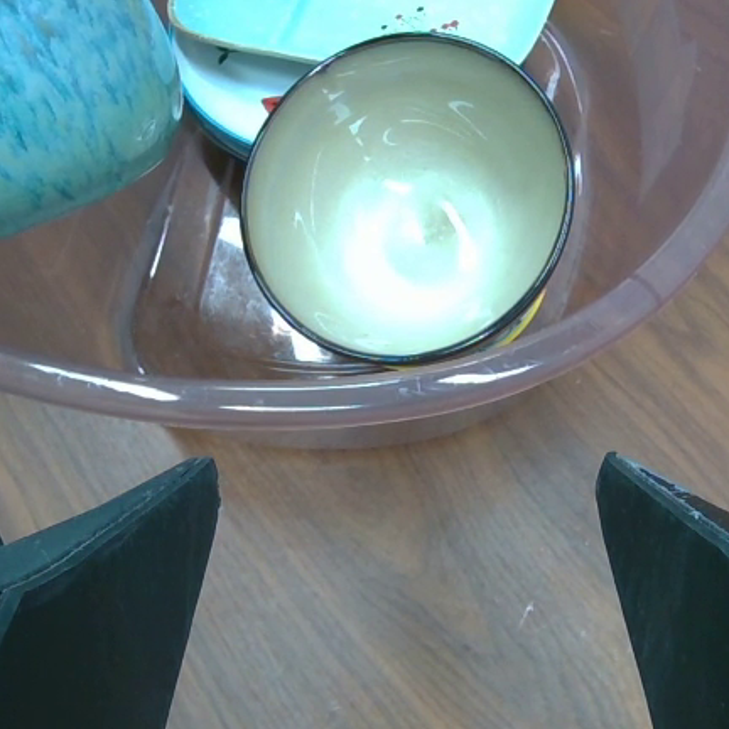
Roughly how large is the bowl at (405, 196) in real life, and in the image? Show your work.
Actual span: about 12.7 cm
Opposite edges: (346, 352), (470, 42)
Apparent span = sqrt((470 - 346)^2 + (352 - 42)^2) = 334 px
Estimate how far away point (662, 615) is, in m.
0.11
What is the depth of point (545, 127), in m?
0.24
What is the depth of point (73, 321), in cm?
37.3
